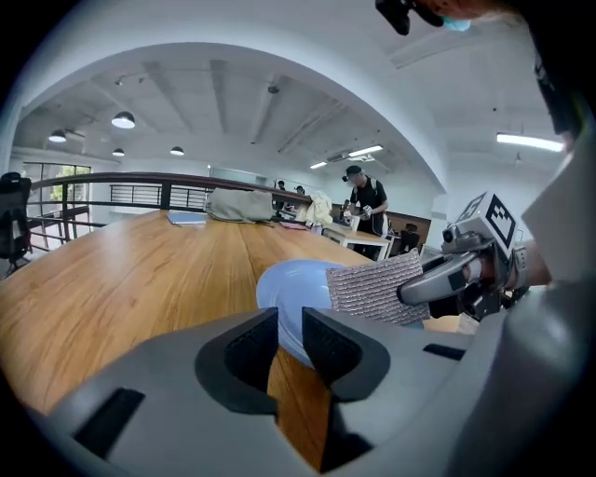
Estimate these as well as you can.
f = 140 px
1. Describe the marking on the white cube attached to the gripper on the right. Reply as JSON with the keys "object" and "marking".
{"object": "white cube", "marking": "black and white square fiducial-style pattern"}
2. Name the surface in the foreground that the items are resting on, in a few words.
A wooden tabletop
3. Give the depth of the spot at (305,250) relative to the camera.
485 millimeters
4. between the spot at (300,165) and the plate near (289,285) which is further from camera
the spot at (300,165)
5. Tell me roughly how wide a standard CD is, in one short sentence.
A standard CD is about 12 centimetres across.
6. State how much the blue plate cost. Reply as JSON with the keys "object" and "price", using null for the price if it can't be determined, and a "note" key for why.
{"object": "blue plate", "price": null, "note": "The price can't be told from the photo."}
